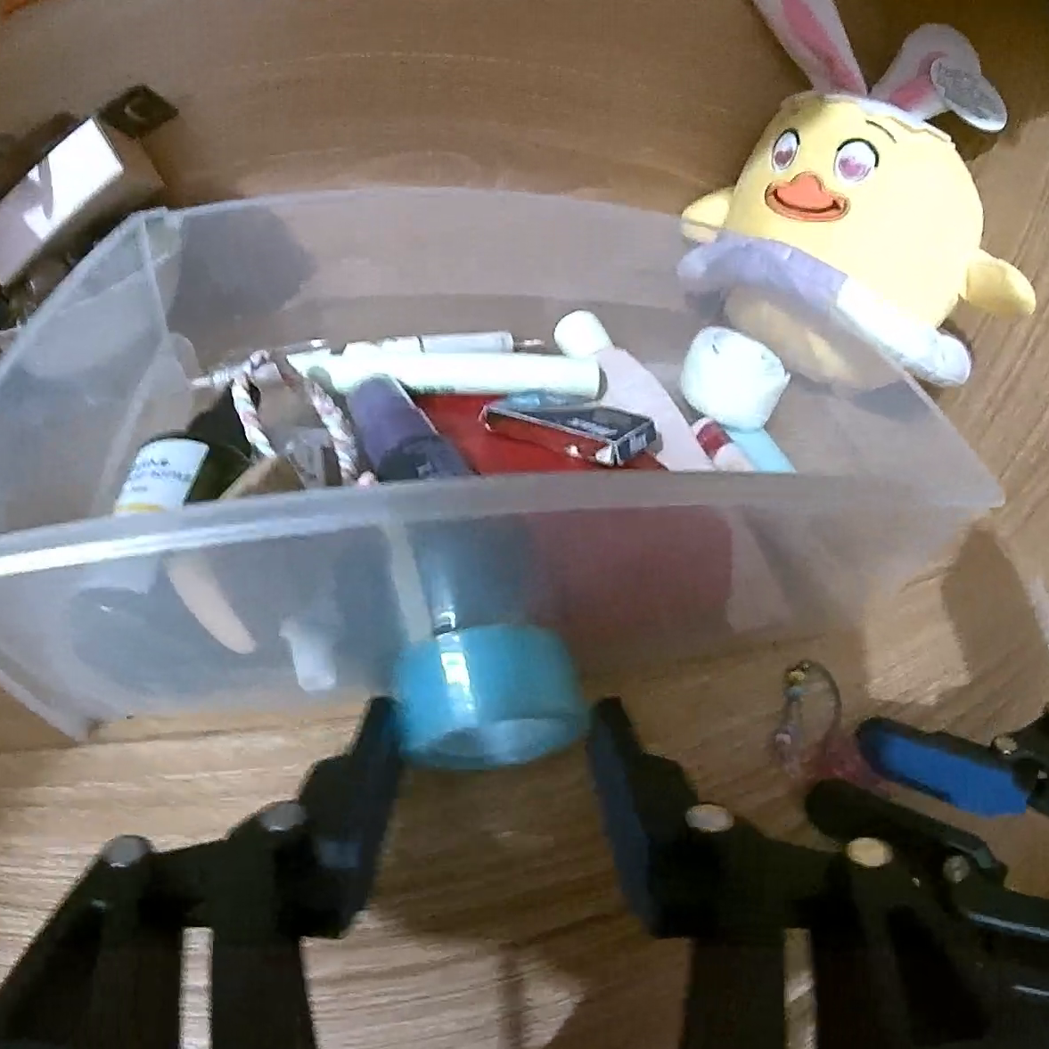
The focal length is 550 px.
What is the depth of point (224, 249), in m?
0.154
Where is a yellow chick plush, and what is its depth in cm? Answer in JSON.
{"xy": [846, 231], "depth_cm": 17.3}
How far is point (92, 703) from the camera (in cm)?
10.4
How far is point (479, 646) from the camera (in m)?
0.103
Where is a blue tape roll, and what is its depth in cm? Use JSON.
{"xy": [489, 705], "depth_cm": 9.9}
